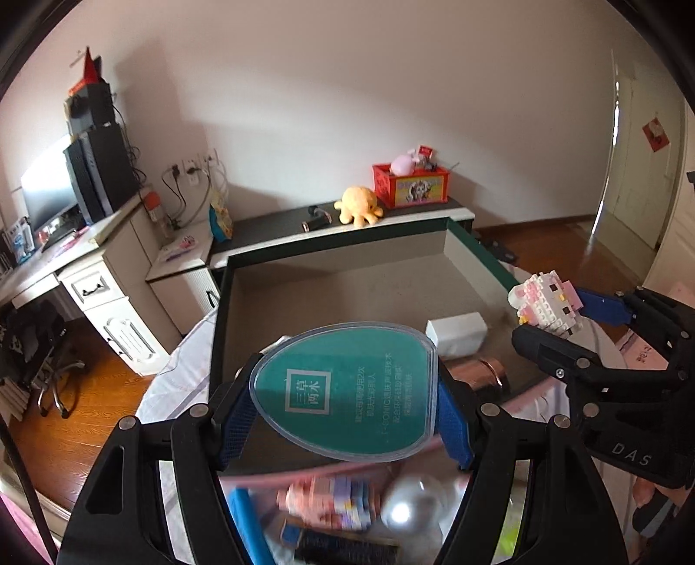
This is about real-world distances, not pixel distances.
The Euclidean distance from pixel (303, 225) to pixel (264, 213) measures 13 in.
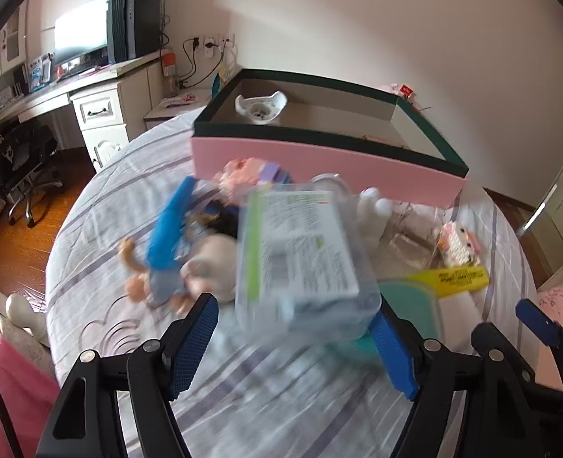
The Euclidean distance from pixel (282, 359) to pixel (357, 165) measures 7 in.
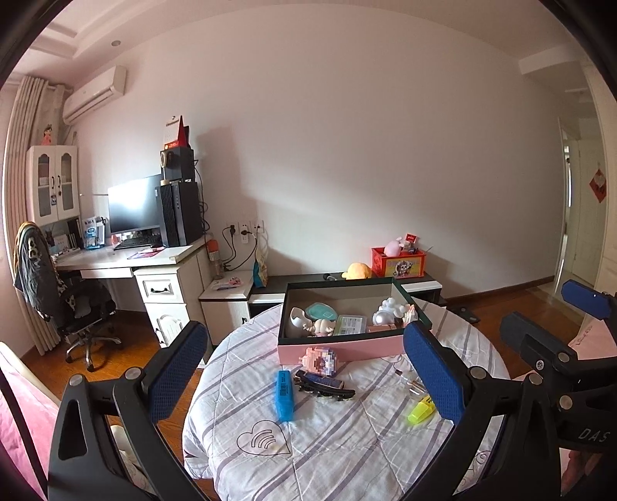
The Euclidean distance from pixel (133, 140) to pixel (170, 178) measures 29 in.
